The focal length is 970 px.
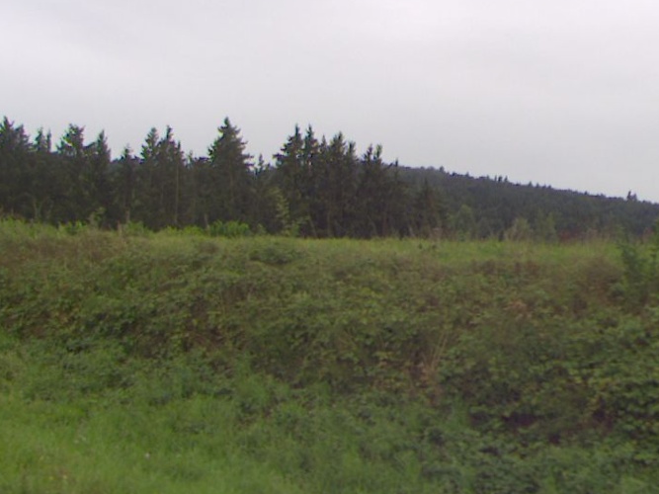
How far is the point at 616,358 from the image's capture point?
950cm

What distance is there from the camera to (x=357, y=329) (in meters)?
11.4

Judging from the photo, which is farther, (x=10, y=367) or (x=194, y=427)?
(x=10, y=367)

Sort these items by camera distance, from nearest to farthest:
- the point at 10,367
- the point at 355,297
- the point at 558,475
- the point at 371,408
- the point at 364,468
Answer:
the point at 558,475 < the point at 364,468 < the point at 371,408 < the point at 355,297 < the point at 10,367

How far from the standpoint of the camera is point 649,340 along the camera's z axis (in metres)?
9.64

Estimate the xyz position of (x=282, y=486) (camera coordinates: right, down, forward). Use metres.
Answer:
(-0.41, 2.04, 8.57)

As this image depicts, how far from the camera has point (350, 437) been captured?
383 inches

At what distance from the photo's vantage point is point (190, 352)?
1284 cm

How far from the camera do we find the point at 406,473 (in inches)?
354

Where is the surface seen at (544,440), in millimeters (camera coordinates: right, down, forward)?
(2088, 1796, 9172)

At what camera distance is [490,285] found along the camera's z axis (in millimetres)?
11854

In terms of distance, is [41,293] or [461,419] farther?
[41,293]

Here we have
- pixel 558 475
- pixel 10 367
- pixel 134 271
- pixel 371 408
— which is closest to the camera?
pixel 558 475

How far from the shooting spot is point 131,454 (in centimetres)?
923

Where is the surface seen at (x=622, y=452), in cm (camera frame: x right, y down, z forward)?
(263, 177, 838)

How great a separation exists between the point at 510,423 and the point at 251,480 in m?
2.68

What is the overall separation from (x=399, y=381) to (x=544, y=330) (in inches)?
67.1

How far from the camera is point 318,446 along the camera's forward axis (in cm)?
978

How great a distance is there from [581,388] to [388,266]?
4.14 meters

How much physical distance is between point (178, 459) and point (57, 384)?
362cm

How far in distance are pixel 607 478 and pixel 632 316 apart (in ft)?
8.35

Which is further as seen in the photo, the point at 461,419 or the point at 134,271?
the point at 134,271

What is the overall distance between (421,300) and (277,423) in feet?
7.75
